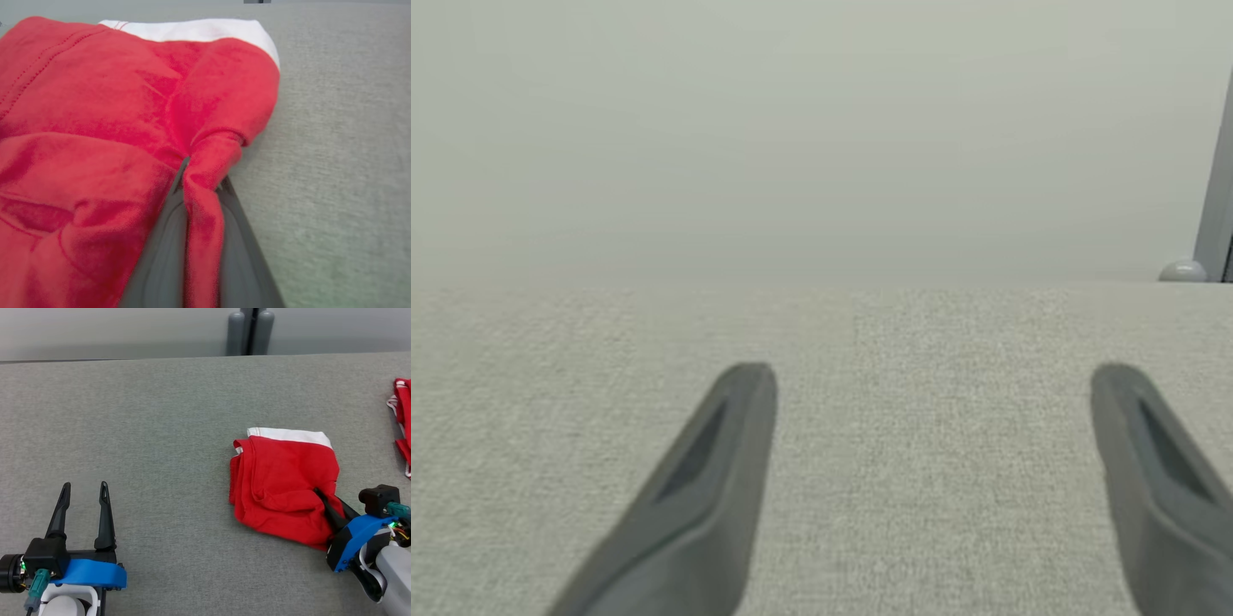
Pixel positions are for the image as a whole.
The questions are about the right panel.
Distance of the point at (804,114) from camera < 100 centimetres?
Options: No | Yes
Yes

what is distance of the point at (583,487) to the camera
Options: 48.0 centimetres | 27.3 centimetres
27.3 centimetres

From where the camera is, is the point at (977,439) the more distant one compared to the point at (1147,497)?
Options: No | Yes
Yes

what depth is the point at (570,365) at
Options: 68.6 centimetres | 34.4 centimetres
34.4 centimetres

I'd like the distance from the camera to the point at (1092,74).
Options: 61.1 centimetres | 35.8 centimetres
61.1 centimetres

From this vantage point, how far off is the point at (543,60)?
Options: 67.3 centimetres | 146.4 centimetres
67.3 centimetres

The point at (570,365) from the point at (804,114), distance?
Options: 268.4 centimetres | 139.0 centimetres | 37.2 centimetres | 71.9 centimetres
37.2 centimetres

